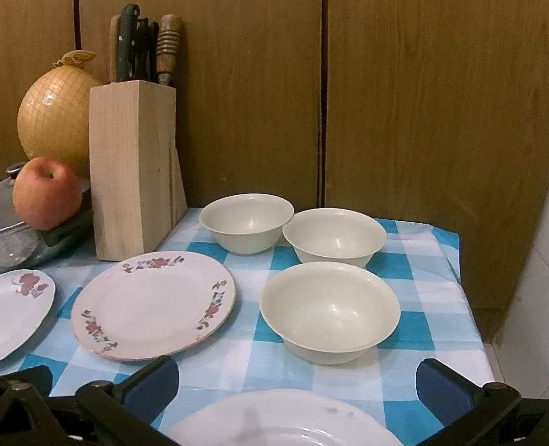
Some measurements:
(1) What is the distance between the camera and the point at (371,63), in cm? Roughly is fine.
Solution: It's about 43 cm away.
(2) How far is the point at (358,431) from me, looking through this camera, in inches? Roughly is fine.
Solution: 8 in, roughly.
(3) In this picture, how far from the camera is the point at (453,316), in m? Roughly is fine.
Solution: Looks like 0.33 m.
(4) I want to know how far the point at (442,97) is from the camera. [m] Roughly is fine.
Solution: Estimated at 0.44 m.
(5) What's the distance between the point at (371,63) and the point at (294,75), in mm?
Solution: My estimate is 103 mm.
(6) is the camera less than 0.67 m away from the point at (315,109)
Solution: Yes
